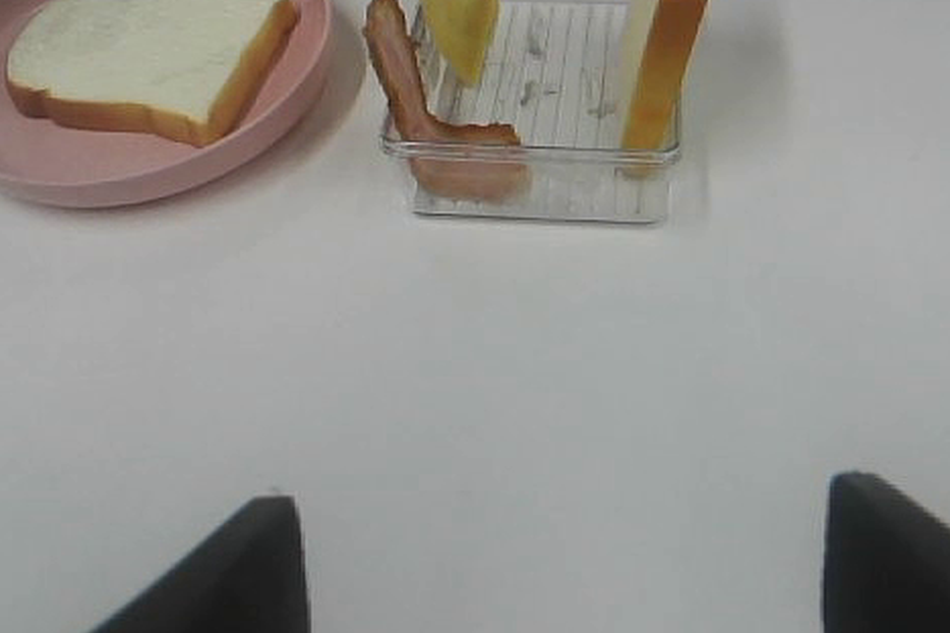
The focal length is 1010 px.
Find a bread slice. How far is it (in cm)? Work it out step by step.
Location: (163, 58)
Edge pixels: (9, 51), (267, 70)
Span in the image = √((267 − 9)² + (70 − 51)²) = 259 px
True span ≈ 13.0 cm
Distance from the camera = focal length × true span / span in the image = 1010 × 13.0 / 259 = 50.7 cm
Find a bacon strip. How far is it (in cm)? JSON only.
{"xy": [489, 180], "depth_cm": 46.1}
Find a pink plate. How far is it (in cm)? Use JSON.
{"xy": [35, 159], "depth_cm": 50.3}
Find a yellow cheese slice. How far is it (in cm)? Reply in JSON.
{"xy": [460, 11], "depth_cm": 54.2}
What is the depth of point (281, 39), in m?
0.549
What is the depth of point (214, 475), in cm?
39.6
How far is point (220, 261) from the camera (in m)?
0.466
